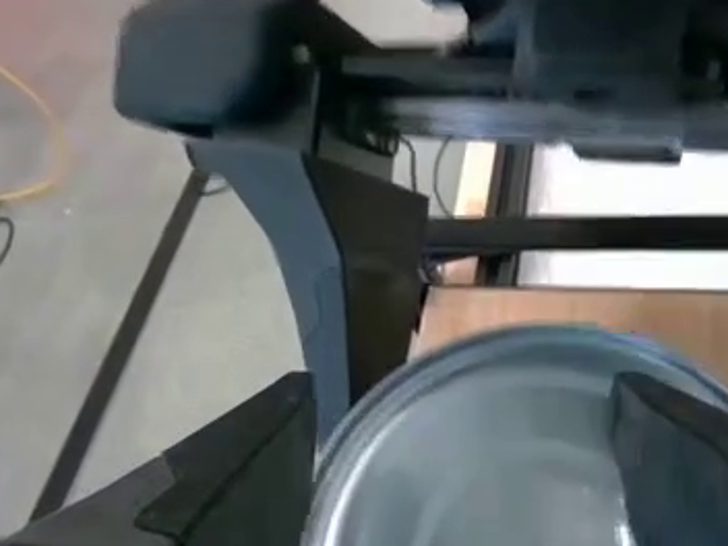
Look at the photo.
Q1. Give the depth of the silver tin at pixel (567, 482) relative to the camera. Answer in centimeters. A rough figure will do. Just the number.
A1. 11

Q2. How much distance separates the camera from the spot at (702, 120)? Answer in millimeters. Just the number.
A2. 106

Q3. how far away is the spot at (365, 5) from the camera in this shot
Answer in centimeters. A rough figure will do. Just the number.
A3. 216

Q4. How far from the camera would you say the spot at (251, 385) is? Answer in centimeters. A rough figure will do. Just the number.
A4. 149

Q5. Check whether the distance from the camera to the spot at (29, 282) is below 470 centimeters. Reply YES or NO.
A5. YES

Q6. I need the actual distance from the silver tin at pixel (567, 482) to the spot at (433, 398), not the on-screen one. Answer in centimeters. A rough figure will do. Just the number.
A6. 3

